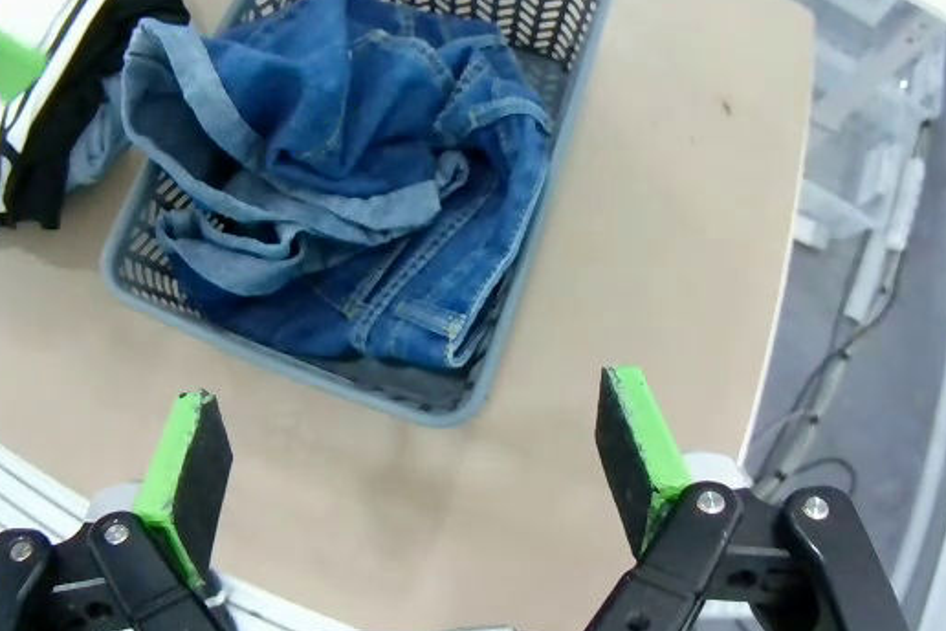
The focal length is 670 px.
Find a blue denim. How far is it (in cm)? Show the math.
Position in the image: (308, 99)
Opposite edges: (151, 158), (540, 191)
Size in the image = sqrt((540 - 151)**2 + (191 - 158)**2) = 390 px
Physical size ~ 20.6 cm
Distance from the camera = focal length * physical size / size in the image = 670 * 20.6 / 390 = 35.4 cm
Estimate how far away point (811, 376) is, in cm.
128.2
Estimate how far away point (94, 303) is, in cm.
46.3
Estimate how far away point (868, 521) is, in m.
1.173
